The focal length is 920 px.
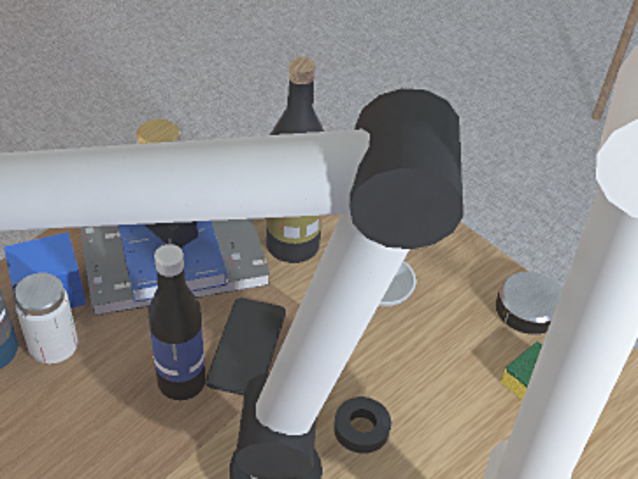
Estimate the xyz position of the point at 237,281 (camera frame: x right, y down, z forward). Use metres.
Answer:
(-0.108, 0.056, 1.213)

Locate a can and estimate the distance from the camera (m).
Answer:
(528, 302), 1.195 m

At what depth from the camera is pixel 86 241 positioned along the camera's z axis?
4.074 feet

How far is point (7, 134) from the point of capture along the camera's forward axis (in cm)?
269.0

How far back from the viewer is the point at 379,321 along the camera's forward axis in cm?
120.3

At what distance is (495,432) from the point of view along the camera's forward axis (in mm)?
1098

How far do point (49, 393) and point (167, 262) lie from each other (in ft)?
0.92

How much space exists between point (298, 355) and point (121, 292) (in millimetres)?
443

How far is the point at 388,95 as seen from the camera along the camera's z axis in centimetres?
67.8

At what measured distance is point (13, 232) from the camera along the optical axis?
2.42 m

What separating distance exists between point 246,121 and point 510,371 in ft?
5.90

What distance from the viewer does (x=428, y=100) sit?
0.67m

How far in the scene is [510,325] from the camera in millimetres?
1201

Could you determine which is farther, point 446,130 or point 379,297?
point 379,297

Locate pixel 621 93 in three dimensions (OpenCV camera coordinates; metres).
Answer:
(0.168, -0.081, 0.531)

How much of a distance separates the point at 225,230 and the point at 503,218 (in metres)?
1.44
